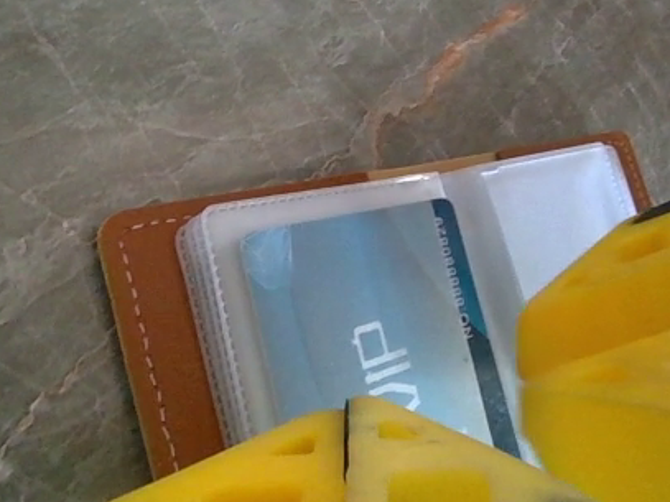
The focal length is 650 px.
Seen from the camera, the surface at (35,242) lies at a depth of 4.3 inches.
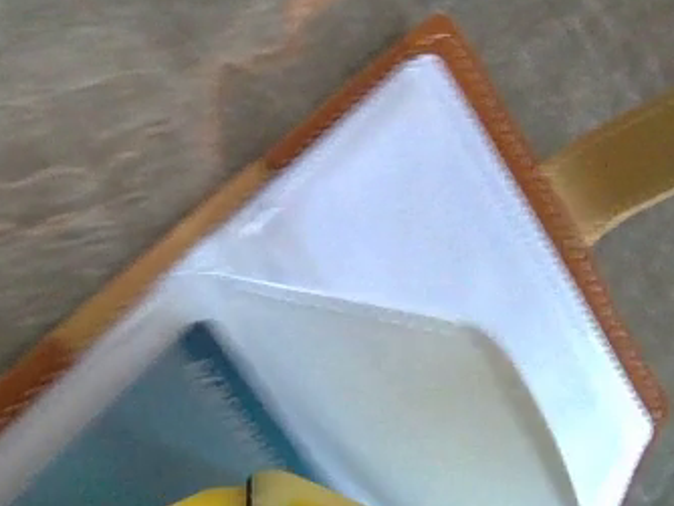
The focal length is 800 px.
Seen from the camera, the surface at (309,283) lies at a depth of 5.0 inches.
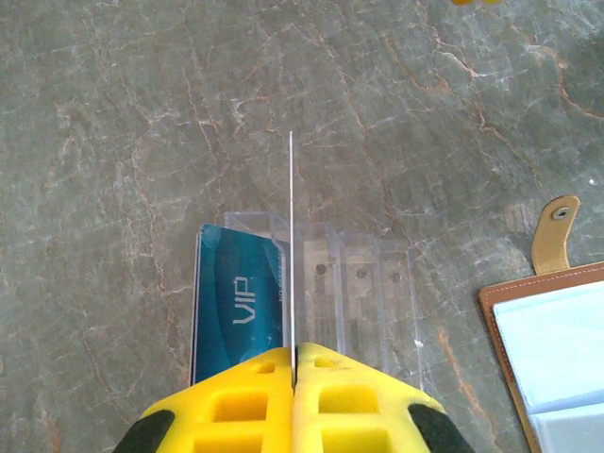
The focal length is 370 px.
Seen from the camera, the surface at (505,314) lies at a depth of 9.2 inches.
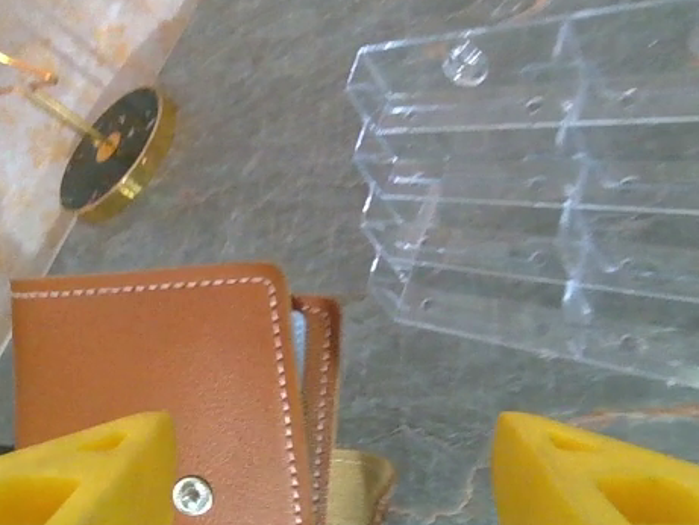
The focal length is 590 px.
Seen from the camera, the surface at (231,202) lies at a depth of 17.9 inches.
